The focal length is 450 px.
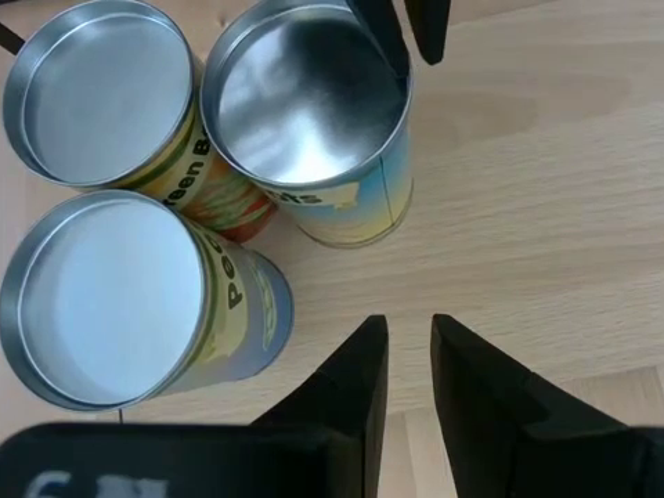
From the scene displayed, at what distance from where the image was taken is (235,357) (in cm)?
17.5

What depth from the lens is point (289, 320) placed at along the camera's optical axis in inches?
8.80

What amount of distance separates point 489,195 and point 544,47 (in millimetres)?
88

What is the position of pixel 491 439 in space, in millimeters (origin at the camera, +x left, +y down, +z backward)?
(-24, 28, -65)

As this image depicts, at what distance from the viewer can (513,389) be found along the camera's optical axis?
0.217 feet

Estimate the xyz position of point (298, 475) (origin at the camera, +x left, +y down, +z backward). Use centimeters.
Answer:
(0.3, 1.8, -3.6)

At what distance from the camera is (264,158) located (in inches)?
5.66

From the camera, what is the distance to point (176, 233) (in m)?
0.15

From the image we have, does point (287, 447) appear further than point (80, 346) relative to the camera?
No

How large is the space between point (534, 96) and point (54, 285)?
230 mm

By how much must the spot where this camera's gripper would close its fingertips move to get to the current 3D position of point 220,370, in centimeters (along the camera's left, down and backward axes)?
(6.0, 2.5, -6.2)

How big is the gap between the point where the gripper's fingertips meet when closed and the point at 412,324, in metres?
0.11

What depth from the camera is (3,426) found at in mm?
292

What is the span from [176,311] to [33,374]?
0.05 metres

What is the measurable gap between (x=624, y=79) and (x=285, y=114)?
0.620 ft

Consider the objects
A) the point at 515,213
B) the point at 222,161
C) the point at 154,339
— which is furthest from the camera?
the point at 515,213

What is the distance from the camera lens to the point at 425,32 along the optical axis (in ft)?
0.45

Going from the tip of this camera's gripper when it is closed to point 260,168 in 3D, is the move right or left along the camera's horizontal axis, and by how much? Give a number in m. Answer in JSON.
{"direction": "left", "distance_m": 0.040}

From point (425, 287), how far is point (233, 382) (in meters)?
0.11

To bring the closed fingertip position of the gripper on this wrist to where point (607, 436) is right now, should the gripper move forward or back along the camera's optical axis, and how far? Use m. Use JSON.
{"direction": "back", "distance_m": 0.070}

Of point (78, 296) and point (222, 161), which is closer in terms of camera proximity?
point (78, 296)

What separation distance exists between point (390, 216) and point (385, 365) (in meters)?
0.12

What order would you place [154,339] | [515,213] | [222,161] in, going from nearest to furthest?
[154,339]
[222,161]
[515,213]

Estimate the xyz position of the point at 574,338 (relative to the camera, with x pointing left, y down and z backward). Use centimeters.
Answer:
(-11.5, 4.2, -20.2)

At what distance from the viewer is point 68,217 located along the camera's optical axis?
15.2cm

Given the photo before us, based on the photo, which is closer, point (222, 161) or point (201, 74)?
point (201, 74)

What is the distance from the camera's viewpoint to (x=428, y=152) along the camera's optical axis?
0.23 metres
